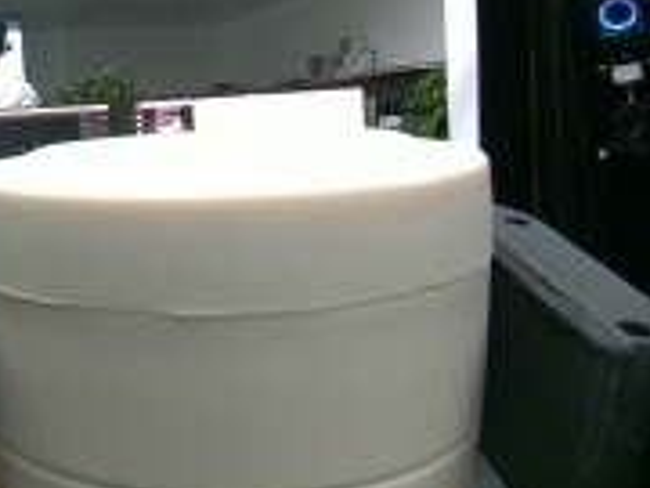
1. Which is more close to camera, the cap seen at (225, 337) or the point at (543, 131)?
The cap seen at (225, 337)
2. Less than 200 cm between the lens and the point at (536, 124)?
Yes
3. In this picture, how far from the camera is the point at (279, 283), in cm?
6.5 cm
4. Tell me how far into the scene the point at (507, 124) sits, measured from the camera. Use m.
1.344 m
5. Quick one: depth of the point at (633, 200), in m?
1.307 m
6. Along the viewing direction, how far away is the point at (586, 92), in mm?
1279 mm
